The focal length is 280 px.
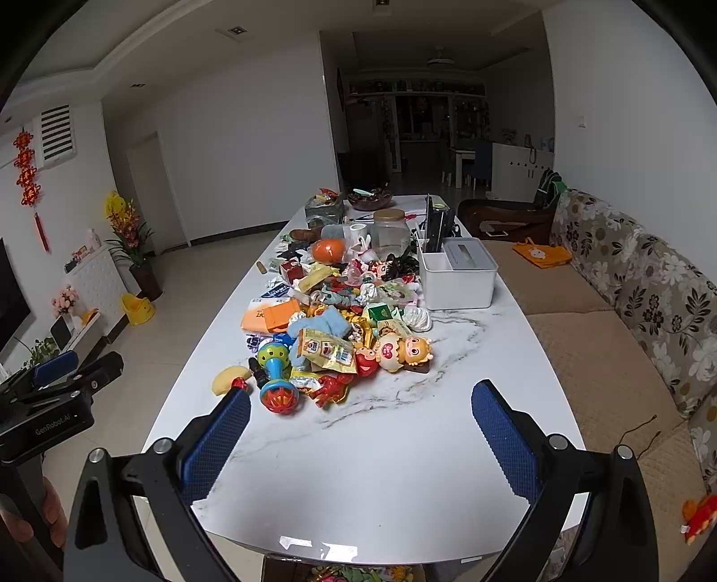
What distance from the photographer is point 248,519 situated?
279mm

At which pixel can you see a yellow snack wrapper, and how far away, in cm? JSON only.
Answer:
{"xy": [325, 352], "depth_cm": 41.9}

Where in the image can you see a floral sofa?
(628, 314)

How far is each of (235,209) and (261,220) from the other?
414 millimetres

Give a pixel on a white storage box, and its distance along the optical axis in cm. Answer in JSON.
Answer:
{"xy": [457, 278], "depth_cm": 55.3}

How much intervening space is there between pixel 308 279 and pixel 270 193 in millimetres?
3047

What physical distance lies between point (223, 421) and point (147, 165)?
14.814 feet

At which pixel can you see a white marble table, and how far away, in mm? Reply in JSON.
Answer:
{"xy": [381, 470], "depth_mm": 339}

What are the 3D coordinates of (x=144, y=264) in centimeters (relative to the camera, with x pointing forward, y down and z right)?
(216.4, -47.5, -222.9)

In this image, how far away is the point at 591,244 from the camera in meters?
1.16

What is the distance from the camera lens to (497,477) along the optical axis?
0.980 ft

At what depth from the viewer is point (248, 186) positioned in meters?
3.06

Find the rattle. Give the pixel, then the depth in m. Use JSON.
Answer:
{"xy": [276, 381], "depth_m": 0.411}

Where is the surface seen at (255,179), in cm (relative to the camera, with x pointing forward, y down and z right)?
(301.5, -164.8, -133.6)

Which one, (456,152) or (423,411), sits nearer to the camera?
(423,411)

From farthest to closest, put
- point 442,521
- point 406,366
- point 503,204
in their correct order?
point 503,204
point 406,366
point 442,521

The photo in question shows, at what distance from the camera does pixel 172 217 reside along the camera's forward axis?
10.533 feet

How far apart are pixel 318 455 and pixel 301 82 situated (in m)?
3.45

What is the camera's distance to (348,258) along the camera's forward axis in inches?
30.76

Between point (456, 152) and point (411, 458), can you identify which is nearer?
point (411, 458)

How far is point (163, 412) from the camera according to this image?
43.3 centimetres

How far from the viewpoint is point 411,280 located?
653mm
